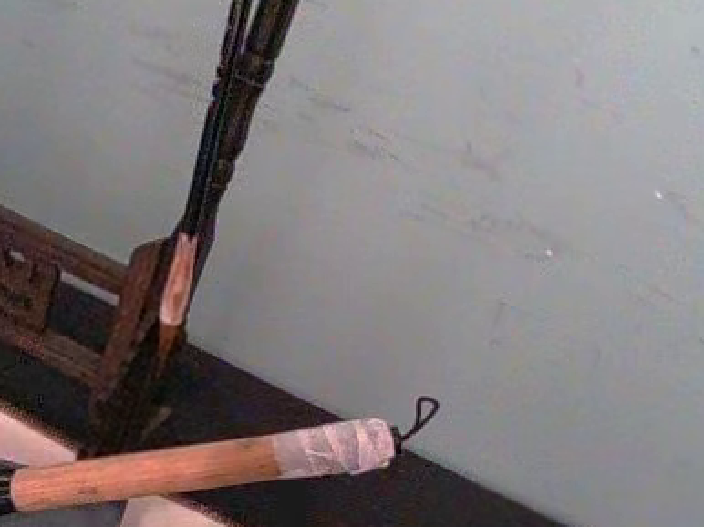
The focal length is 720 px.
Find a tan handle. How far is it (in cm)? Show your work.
Pixel: (349, 445)
Endpoints: (12, 489), (392, 442)
Size in pixels = sqrt((392 - 12)**2 + (489 - 442)**2) = 383 px
True size ~ 11.5 cm
Depth = focal length * true size / size in pixels = 720 * 11.5 / 383 = 21.6 cm
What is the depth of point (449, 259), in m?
0.434
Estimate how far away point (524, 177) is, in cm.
40.6
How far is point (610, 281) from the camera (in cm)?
41.4
